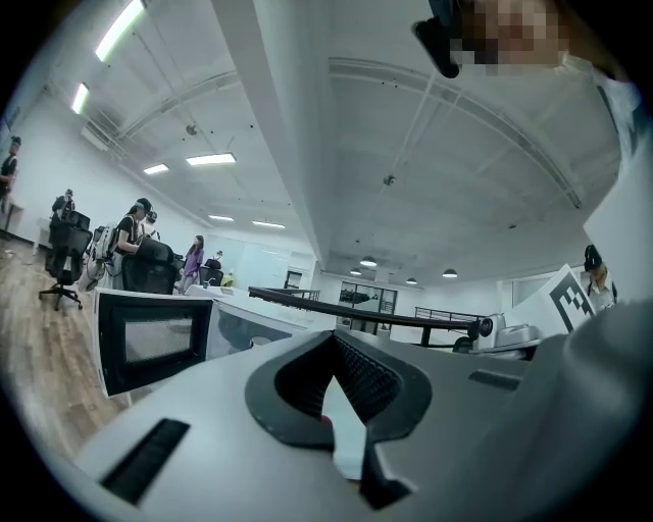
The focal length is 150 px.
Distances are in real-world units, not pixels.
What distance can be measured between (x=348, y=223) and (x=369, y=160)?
2.548m

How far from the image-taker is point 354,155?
7.976 ft

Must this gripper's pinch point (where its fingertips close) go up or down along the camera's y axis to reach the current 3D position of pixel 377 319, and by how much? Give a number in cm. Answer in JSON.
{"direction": "down", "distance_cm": 41.4}

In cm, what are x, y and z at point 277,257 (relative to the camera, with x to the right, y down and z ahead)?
(-187.3, -4.8, 550.4)

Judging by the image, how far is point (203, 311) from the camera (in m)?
0.394

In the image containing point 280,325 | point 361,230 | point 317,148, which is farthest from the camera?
point 361,230

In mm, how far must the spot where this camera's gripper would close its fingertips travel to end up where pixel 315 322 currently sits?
416

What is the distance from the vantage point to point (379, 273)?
20.410 feet

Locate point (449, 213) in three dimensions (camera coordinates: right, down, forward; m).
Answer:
(3.006, -1.121, 3.153)

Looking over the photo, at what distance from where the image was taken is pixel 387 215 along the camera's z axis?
158.03 inches

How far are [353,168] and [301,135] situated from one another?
1.865 m

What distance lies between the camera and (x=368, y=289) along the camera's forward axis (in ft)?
20.812

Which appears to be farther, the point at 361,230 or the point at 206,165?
the point at 361,230

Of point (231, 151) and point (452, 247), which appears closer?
point (231, 151)

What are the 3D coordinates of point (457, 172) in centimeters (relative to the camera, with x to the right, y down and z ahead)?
(232.9, -154.9, 206.3)

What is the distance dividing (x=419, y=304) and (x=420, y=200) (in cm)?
522.0

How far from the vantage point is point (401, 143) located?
195.0cm

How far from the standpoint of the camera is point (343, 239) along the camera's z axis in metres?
6.025

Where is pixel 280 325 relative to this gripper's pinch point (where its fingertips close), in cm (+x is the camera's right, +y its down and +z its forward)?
(-14.9, 14.5, 31.1)

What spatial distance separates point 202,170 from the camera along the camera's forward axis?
317.5cm

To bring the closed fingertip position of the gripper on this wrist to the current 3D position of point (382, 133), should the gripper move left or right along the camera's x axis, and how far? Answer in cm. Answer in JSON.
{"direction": "right", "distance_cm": 81.3}

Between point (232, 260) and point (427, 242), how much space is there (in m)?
6.961

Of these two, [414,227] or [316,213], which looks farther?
[414,227]

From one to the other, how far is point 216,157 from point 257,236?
3.839 metres

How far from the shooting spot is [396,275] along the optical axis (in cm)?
649.5

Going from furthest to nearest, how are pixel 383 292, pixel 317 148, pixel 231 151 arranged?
pixel 383 292 > pixel 231 151 > pixel 317 148

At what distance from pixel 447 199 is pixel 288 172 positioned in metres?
3.336
